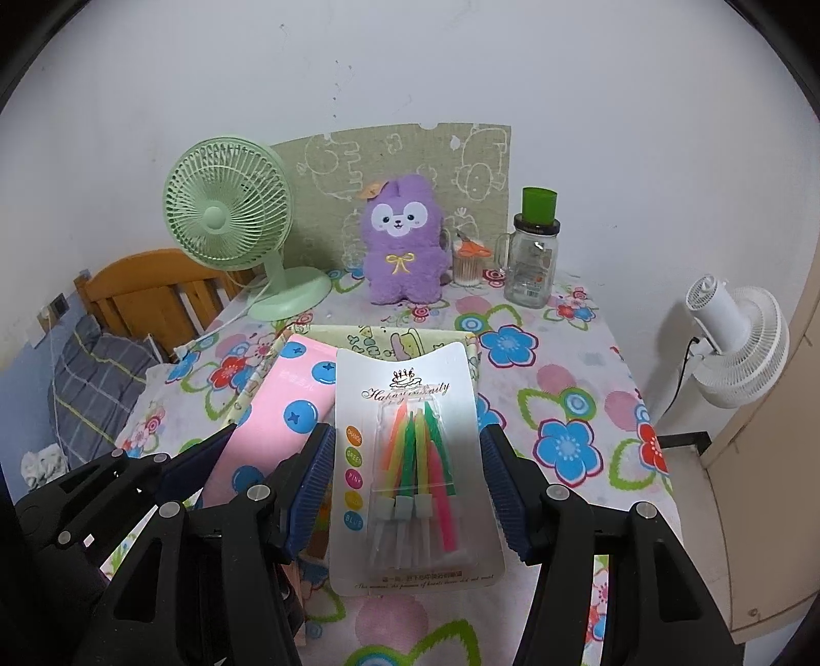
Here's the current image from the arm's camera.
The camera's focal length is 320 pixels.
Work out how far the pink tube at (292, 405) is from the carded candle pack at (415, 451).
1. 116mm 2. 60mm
2
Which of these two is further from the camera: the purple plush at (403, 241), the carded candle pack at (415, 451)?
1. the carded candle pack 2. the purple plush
2
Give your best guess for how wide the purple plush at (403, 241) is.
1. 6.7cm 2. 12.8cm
2
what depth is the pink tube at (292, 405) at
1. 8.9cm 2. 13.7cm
2
